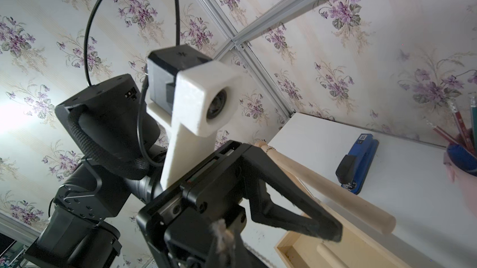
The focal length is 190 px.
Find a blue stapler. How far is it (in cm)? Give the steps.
Location: (352, 170)
Edge pixels: (344, 156), (369, 166)
Size in the image = √((369 - 344)² + (166 - 156)²) = 27 px
Actual size ≈ 6.7 cm
Depth = focal length × actual size / size in the image = 190 × 6.7 / 27 = 47.1 cm
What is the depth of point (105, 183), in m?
0.197
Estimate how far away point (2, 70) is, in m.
0.599
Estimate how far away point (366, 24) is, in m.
0.364
